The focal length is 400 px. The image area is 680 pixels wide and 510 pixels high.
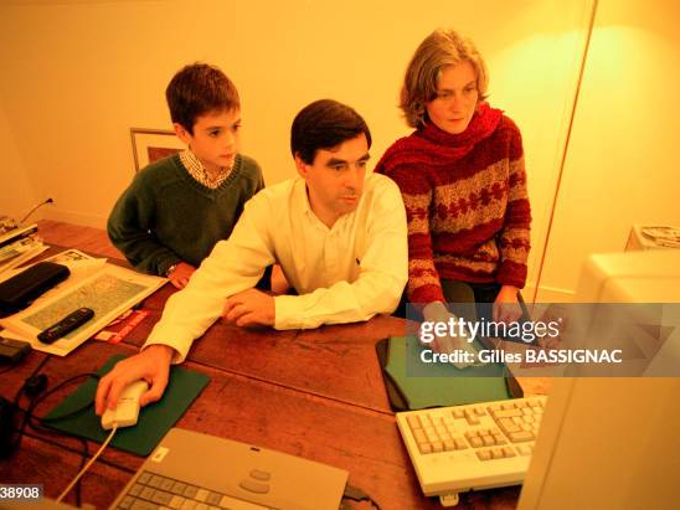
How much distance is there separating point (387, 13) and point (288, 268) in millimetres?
1654

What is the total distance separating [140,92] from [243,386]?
9.08ft

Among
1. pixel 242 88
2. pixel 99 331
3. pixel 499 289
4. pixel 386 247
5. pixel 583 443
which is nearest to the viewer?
pixel 583 443

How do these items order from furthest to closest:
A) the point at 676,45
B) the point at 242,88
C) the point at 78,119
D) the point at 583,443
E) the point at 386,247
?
the point at 78,119
the point at 242,88
the point at 676,45
the point at 386,247
the point at 583,443

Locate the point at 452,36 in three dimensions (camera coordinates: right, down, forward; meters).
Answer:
(0.33, -0.64, 1.18)

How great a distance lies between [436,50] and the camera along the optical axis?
1171 mm

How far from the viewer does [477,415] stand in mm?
661

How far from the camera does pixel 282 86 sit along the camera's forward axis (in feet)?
8.16

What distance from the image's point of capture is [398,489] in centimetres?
58

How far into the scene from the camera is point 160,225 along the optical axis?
60.8 inches

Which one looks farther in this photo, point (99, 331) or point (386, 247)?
point (386, 247)

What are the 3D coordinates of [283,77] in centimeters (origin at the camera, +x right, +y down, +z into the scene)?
(-35, -109, 247)

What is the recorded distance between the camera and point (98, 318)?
0.94m

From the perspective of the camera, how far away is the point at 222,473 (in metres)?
0.58

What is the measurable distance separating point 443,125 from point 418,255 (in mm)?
415

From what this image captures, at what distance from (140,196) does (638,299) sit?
1.55 meters

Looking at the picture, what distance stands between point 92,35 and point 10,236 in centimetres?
226

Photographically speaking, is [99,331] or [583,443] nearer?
[583,443]

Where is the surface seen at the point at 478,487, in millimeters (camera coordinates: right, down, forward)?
(196, 328, 568)

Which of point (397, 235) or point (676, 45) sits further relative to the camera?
point (676, 45)

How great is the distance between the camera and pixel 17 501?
27 cm

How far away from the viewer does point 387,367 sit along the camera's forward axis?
808 mm

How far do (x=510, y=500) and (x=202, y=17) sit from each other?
9.32 feet
